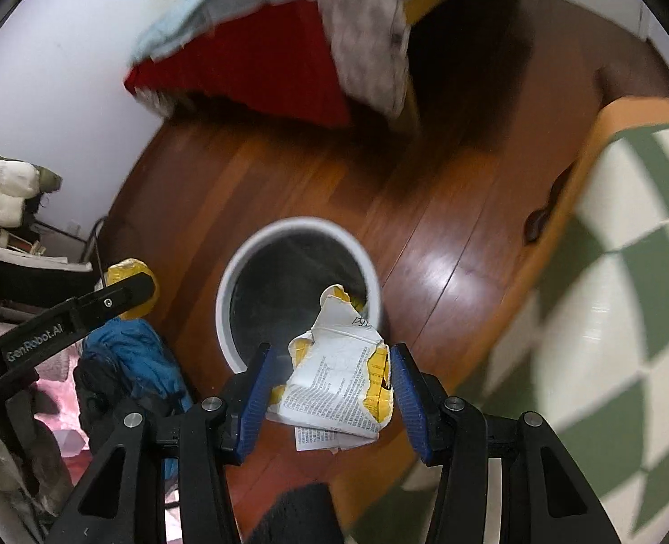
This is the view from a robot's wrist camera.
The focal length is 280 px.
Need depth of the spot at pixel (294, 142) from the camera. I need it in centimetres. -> 82.9 centimetres
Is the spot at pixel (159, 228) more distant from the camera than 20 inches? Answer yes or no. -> Yes
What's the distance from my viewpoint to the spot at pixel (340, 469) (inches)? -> 20.1 inches
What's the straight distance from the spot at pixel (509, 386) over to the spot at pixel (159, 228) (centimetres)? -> 125.5 centimetres
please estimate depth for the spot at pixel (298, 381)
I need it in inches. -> 4.5 inches
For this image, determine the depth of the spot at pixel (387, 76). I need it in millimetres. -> 423 millimetres
